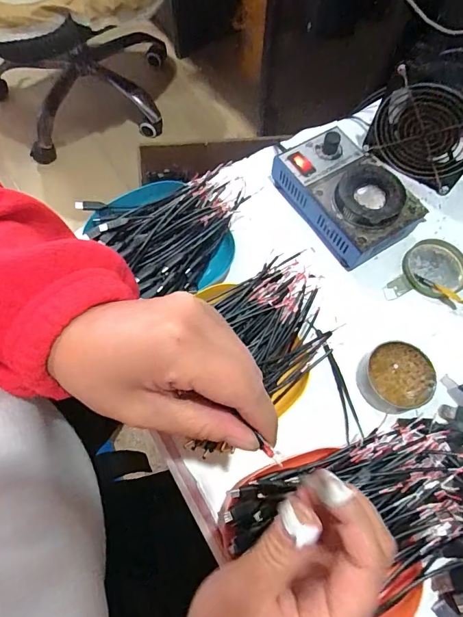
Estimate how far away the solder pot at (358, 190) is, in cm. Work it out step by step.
Endpoints: (303, 142), (391, 246)
True span ≈ 15.0 cm
Span in pixels = √((391 − 303)² + (246 − 142)²) = 136 px
Focal length ≈ 420 px
Distance from the camera = focal length × true span ÷ span in pixels = 420 × 15.0 ÷ 136 = 46.3 cm
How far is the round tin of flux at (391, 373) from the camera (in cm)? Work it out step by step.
Endpoints: (356, 377), (436, 377)
True span ≈ 7.6 cm
Span in pixels = 436 − 356 = 80 px
Distance from the camera = focal length × true span ÷ span in pixels = 420 × 7.6 ÷ 80 = 39.9 cm
